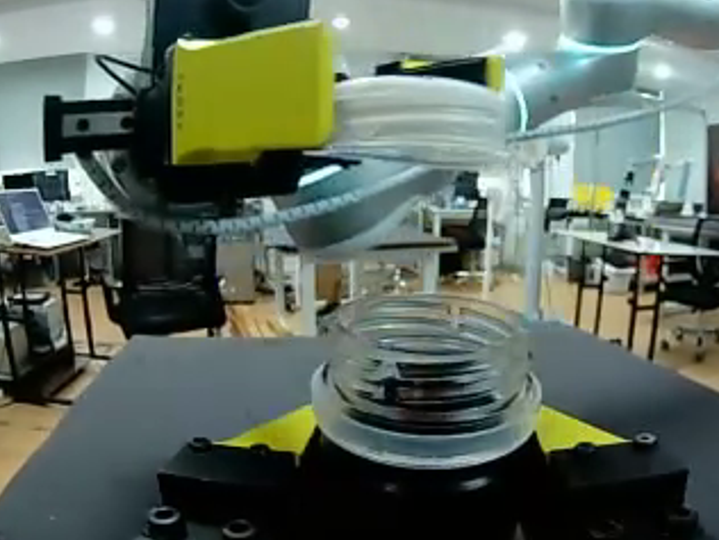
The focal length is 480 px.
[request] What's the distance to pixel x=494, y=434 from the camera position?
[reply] ~8 centimeters.
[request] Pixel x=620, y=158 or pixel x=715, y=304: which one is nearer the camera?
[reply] Pixel x=715, y=304.
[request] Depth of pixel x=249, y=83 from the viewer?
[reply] ~10 centimeters.
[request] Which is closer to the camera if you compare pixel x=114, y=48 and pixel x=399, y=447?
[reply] Pixel x=399, y=447.
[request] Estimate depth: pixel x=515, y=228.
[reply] ~387 centimeters.
